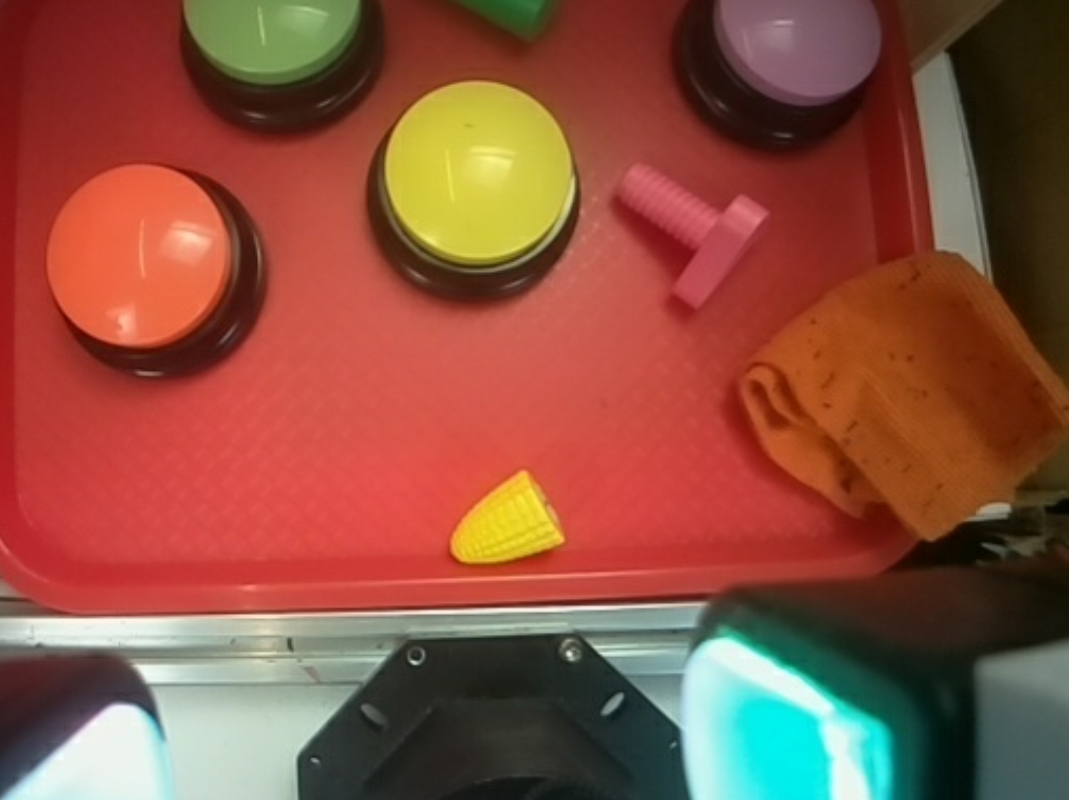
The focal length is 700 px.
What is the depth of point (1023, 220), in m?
0.282
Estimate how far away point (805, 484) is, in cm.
28.2
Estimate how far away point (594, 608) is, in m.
0.280
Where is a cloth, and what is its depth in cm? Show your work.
Position in the image: (909, 389)
Edges: (799, 482), (1018, 324)
Size in the image = sqrt((1018 - 799)^2 + (482 - 324)^2) = 270 px
True size: about 10.0 cm
Distance = focal length * true size / size in the image = 700 * 10.0 / 270 = 25.9 cm
